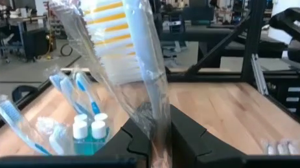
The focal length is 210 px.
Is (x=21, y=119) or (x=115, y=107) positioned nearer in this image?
(x=21, y=119)

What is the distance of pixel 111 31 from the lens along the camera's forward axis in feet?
0.241

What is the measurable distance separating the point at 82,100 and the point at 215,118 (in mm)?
340

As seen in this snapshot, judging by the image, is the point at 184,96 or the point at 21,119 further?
the point at 184,96

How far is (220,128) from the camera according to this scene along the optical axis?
0.498m

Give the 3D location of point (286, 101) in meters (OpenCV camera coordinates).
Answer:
(0.499, 0.062, 0.795)

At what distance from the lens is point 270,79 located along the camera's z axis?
766 mm

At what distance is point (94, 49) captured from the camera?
0.076 meters

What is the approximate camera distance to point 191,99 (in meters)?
0.643

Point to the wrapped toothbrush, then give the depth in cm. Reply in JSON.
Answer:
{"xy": [135, 41], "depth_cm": 7.4}

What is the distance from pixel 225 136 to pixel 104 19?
1.505 feet

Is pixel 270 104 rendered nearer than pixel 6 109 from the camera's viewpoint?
No

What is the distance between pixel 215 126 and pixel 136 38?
47.5cm

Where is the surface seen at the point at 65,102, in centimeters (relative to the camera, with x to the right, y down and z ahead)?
(-25.5, 5.6, 62.1)

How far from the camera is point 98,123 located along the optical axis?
1.078 feet

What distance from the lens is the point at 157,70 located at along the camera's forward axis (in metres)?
0.078

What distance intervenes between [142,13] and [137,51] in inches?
0.52

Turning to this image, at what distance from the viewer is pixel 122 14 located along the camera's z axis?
0.071m
